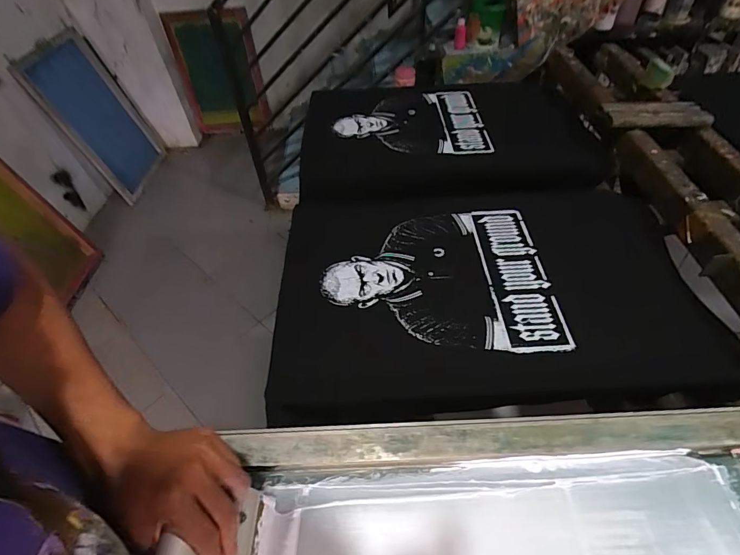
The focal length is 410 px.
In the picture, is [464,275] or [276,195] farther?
[276,195]

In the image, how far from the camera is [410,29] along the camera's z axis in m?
2.078

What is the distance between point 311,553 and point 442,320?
0.322m

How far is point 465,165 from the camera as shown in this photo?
86.2 cm

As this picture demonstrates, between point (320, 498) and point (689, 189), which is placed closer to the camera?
point (320, 498)

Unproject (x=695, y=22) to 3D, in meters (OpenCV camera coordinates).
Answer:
(1.445, -1.133, 1.760)

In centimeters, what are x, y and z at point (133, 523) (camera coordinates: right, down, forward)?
(-18.1, 18.7, 31.8)

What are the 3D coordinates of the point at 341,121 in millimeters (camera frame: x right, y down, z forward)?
(-67, -374, 970)

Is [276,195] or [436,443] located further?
[276,195]

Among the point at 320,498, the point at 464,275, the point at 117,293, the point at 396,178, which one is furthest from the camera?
the point at 117,293

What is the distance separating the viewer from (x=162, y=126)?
8.021 ft

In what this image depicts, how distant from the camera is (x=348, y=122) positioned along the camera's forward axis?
3.183 ft

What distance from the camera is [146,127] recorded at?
2.420 m

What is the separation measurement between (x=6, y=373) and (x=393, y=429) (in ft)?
1.206

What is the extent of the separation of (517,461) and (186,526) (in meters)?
0.338

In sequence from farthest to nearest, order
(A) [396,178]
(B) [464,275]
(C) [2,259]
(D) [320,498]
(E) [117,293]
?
1. (E) [117,293]
2. (A) [396,178]
3. (B) [464,275]
4. (D) [320,498]
5. (C) [2,259]

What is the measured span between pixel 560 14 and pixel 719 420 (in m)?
1.722

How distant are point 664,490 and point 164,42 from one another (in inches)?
103.92

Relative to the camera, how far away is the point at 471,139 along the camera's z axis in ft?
3.010

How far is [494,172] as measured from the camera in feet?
2.759

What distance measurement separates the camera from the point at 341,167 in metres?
0.877

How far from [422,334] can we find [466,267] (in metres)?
0.147

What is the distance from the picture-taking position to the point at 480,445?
45.1cm
